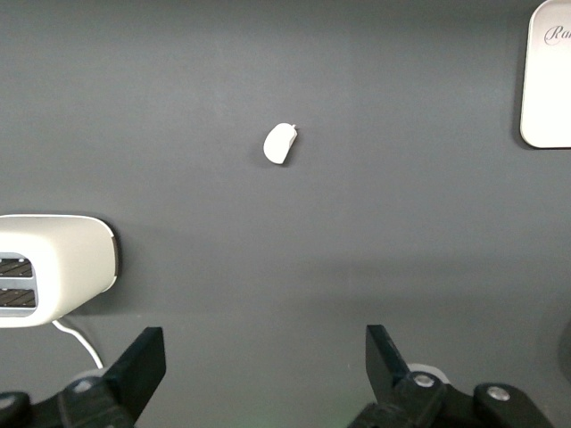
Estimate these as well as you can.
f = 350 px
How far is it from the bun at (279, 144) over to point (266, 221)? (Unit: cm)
13.3 centimeters or so.
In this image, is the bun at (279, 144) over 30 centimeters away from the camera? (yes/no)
yes
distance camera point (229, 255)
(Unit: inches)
That's 23.6 inches.
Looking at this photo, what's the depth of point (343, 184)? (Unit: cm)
About 57.6 centimeters from the camera.
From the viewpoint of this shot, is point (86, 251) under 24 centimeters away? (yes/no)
no
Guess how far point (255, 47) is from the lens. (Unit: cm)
I'd say 54.7 centimeters.
